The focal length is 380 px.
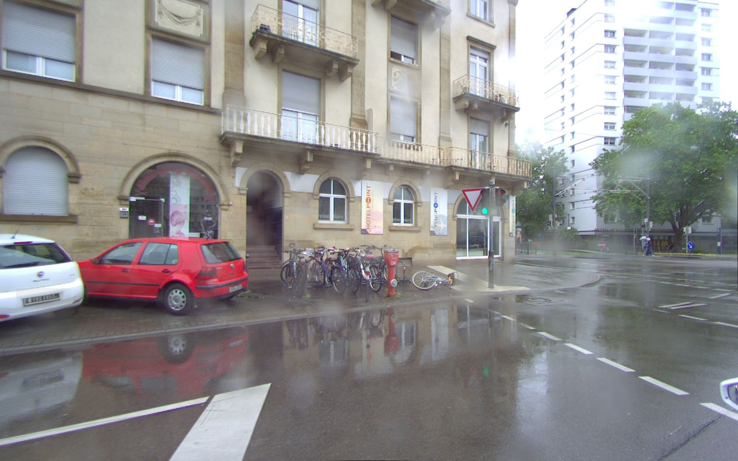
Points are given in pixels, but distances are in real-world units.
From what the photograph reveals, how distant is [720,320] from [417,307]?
11.9m

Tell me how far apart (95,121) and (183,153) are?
8.03 ft

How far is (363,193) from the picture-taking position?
1618cm

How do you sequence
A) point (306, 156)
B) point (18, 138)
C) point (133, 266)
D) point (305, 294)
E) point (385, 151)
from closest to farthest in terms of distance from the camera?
point (133, 266) → point (305, 294) → point (18, 138) → point (306, 156) → point (385, 151)

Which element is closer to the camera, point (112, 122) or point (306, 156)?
point (112, 122)

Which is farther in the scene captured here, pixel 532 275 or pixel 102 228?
pixel 532 275

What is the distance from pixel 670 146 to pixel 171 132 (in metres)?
59.8

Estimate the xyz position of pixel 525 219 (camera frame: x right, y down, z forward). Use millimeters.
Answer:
(30906, -2717, 76212)

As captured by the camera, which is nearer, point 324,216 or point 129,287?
point 129,287

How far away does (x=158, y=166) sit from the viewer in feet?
40.2

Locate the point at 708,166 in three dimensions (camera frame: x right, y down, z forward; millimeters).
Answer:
(42162, -8101, 47367)

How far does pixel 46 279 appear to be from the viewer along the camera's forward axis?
6.22 m

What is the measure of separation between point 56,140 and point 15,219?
2.34 m

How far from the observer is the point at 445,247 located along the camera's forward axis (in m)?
18.8

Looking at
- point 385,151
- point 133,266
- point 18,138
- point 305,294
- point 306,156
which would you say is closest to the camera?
point 133,266

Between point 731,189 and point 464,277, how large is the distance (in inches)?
2112

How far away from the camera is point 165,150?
39.8ft

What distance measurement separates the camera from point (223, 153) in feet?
43.2

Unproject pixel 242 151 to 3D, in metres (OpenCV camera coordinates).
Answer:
(-4.62, -2.80, 13.50)

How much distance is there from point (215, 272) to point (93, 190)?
21.7ft

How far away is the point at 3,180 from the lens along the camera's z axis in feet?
33.7

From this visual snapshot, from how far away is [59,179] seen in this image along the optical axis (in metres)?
10.9

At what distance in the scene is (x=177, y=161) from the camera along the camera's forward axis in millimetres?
12533
